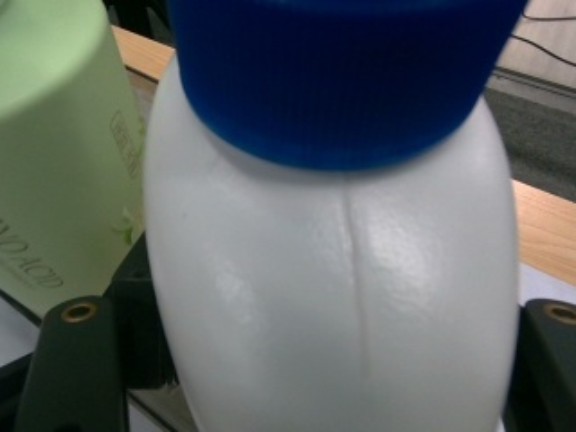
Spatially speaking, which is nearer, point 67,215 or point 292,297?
point 292,297

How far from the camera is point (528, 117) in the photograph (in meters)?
1.284

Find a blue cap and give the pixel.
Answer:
(328, 81)

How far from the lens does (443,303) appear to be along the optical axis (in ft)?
0.205

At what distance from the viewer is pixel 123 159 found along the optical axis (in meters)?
0.120

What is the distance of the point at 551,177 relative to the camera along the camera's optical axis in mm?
1154

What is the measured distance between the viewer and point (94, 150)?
10.6 centimetres

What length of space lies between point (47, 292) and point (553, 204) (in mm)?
361

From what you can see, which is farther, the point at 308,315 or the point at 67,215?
the point at 67,215

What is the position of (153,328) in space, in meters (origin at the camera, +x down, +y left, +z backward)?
(0.023, 0.027, -0.077)

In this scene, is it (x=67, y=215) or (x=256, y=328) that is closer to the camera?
(x=256, y=328)

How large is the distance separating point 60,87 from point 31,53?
10mm

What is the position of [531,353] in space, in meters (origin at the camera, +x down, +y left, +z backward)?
(0.024, -0.042, -0.070)

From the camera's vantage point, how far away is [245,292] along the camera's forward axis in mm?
62

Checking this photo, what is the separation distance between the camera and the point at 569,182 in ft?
3.758

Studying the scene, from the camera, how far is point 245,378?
2.36 inches
